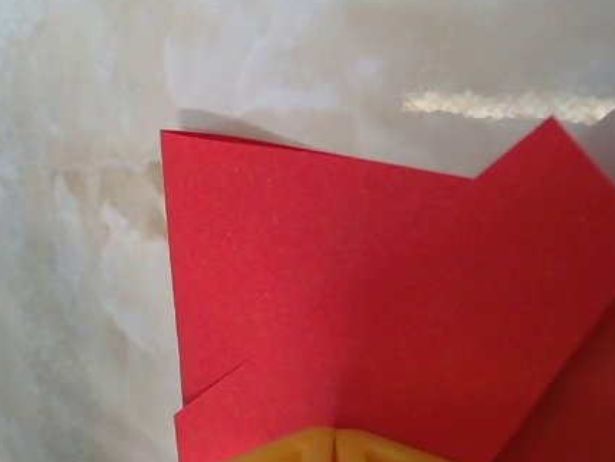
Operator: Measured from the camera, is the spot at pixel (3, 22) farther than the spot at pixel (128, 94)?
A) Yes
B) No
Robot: A)
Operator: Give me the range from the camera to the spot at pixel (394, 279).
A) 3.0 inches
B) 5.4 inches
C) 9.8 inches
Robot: A)
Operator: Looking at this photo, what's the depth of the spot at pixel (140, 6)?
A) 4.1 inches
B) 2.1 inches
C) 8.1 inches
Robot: A)
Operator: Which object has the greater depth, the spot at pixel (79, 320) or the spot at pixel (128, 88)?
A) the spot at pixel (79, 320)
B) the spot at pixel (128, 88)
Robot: A)
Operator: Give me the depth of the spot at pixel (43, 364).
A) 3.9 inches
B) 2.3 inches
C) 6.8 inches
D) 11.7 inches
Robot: C)
